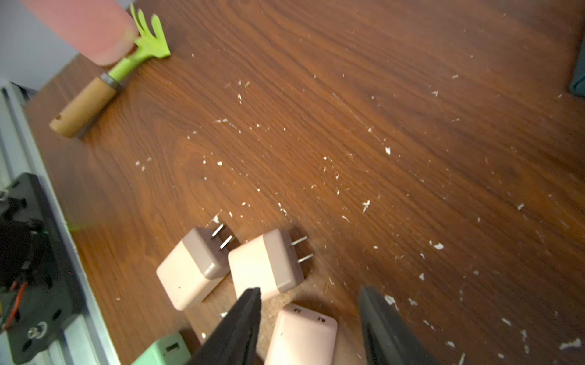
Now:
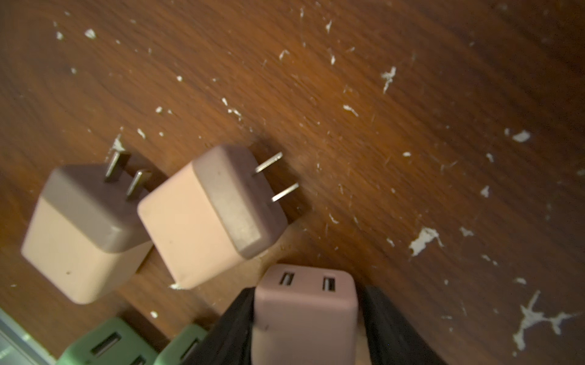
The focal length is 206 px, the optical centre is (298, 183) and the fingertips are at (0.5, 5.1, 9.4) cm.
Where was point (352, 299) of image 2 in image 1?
[334, 329]
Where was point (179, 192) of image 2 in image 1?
[252, 249]
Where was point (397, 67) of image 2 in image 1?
[370, 200]
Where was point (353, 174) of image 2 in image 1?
[345, 254]
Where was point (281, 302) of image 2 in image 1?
[293, 320]
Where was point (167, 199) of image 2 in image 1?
[245, 252]
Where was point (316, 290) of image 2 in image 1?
[314, 319]
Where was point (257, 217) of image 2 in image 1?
[290, 270]
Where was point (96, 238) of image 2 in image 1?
[202, 268]
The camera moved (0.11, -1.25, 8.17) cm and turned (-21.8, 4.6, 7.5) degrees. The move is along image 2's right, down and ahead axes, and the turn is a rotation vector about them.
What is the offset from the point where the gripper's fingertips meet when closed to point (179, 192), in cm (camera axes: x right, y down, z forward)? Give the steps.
Match in image 1: (252, 249)
Lens distortion: small
With the camera's turn undone = (252, 249) rotated by (21.8, -4.6, -7.5) degrees = (241, 175)
Parallax in x = 241 - 179 = 62 px
Pixels from centre = 241 - 298 = -57 px
Depth = (focal length * move right - pixels from centre * move ahead) / parallax = (206 * 0.11 - (-57) * 8.17) / 62 = (22.66 - (-465.69)) / 62 = 488.35 / 62 = 7.9 cm
Right of the camera = (x - centre x) * depth / focal length = (179 - 298) * 7.9 / 206 = -4.6 cm
Down from the camera = (y - centre y) * depth / focal length = (192 - 183) * 7.9 / 206 = 0.3 cm
Offset = (right, down, depth) - fingertips = (-4.6, 0.3, 7.9) - (0.5, 5.1, 9.4) = (-5.1, -4.8, -1.5) cm
Between the fingers? no
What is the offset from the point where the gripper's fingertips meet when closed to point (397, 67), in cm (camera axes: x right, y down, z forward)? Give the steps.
Match in image 1: (370, 200)
Lens distortion: small
With the camera's turn undone = (370, 200) rotated by (21.8, -4.6, -7.5) degrees = (351, 111)
Parallax in x = 351 - 397 = -46 px
Pixels from centre = 351 - 298 = 53 px
Depth = (focal length * move right - pixels from centre * move ahead) / parallax = (206 * 0.11 - 53 * 8.17) / (-46) = (22.66 - 433.01) / (-46) = -410.35 / (-46) = 8.9 cm
Right of the camera ≈ 4.3 cm
Down from the camera ≈ -4.7 cm
Offset = (right, down, depth) - fingertips = (4.3, -4.7, 8.9) - (0.5, 5.1, 9.4) = (3.8, -9.8, -0.5) cm
Between the fingers? no
